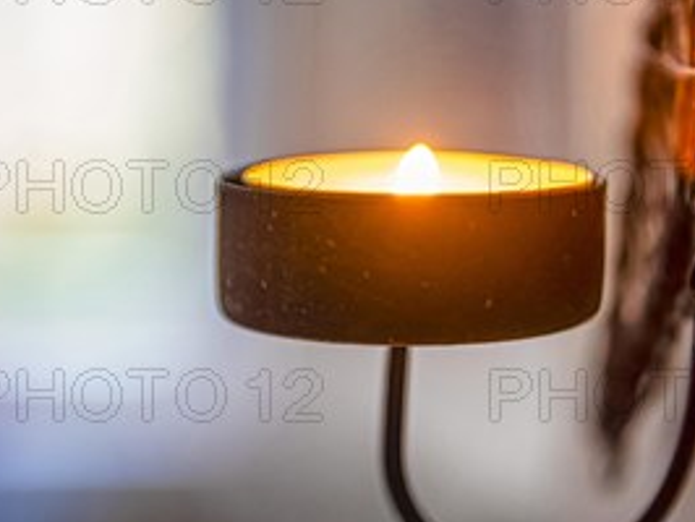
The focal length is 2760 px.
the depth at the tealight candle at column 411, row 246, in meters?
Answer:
approximately 0.292 meters
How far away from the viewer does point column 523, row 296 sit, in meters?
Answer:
approximately 0.296 meters
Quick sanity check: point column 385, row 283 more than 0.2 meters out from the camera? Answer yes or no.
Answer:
yes
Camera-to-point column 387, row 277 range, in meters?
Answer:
approximately 0.293 meters
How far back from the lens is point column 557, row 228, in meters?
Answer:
approximately 0.297 meters
